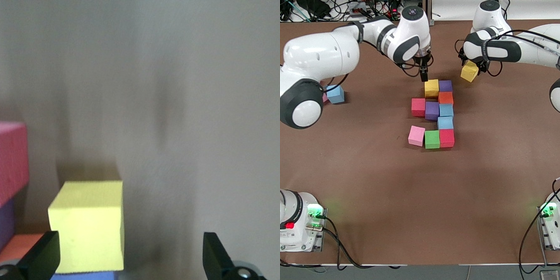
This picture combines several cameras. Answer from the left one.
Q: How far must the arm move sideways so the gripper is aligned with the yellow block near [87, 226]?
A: 3.4 cm to the left.
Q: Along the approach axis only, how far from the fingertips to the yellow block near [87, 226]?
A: ~1.8 cm.
